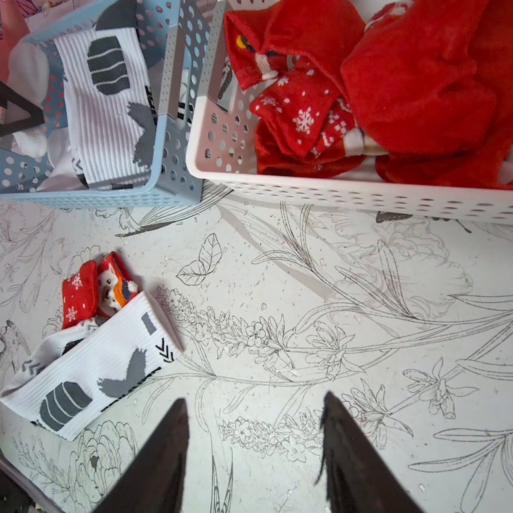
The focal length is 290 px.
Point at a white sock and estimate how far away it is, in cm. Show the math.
Position in the image: (95, 375)
Opposite edges: (25, 418), (161, 310)
Apparent size = √((161 - 25)² + (418 - 310)²) = 174 px
Actual size ≈ 20.3 cm
Distance = focal length × actual size / apparent size = 290 × 20.3 / 174 = 33.8 cm
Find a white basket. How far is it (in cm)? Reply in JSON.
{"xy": [220, 159], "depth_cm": 25.9}
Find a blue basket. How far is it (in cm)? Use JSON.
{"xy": [172, 25], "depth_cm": 26.1}
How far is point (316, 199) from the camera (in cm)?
23.6
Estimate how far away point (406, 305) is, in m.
0.23
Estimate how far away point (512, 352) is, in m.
0.20
